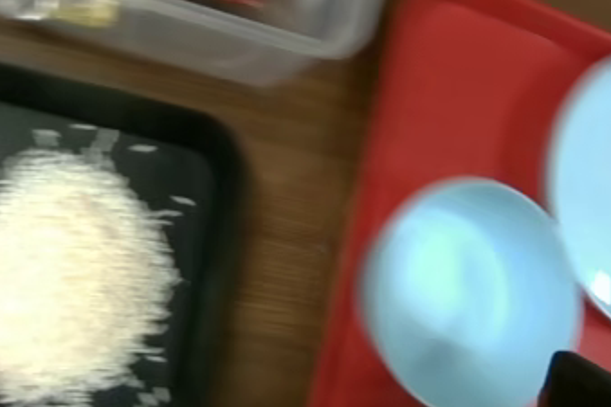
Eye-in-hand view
(1) Is it false that the bowl @ [469, 290] sits left of the photo's centre?
Solution: yes
(2) Does a rightward nudge carry the bowl @ [469, 290] away from the centre or toward the centre of the image?
Solution: away from the centre
